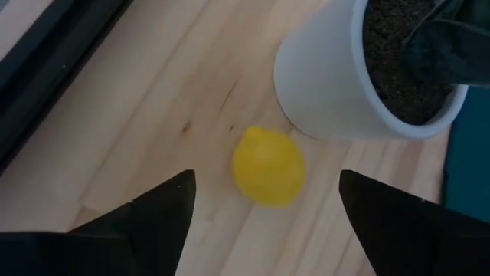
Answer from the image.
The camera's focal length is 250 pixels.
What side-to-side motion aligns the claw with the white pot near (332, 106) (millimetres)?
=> 38mm right.
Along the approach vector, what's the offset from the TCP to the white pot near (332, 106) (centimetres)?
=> Around 4.2cm.
